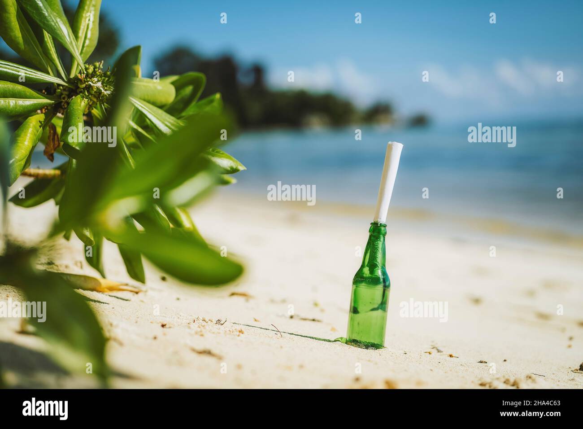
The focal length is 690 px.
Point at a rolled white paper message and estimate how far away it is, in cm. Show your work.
Position in the image: (388, 180)
Edge pixels: (379, 222), (395, 141)
Span in the image = sqrt((395 - 379)^2 + (222 - 141)^2) = 83 px
Physical span: about 12.6 cm
Depth = focal length * physical span / span in the image = 690 * 12.6 / 83 = 104.7 cm
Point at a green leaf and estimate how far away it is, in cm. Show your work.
Position in the image: (96, 161)
Edge pixels: (67, 229), (128, 57)
Span in the image = sqrt((128 - 67)^2 + (229 - 57)^2) = 182 px
Physical span: about 16.6 cm
Depth = focal length * physical span / span in the image = 690 * 16.6 / 182 = 62.9 cm
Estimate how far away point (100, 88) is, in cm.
102.9
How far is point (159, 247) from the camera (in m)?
0.628
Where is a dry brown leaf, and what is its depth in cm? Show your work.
Position in the image: (97, 283)
Edge pixels: (58, 273), (141, 291)
Span in the image = sqrt((141 - 58)^2 + (291 - 273)^2) = 85 px
Physical span: about 14.1 cm
Depth = focal length * physical span / span in the image = 690 * 14.1 / 85 = 114.5 cm
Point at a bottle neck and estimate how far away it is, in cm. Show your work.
Position in the image: (375, 247)
Edge pixels: (372, 269), (378, 223)
Span in the image = sqrt((378 - 372)^2 + (269 - 223)^2) = 46 px
Physical span: about 7.0 cm
Depth = focal length * physical span / span in the image = 690 * 7.0 / 46 = 105.0 cm
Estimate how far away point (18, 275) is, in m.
0.678
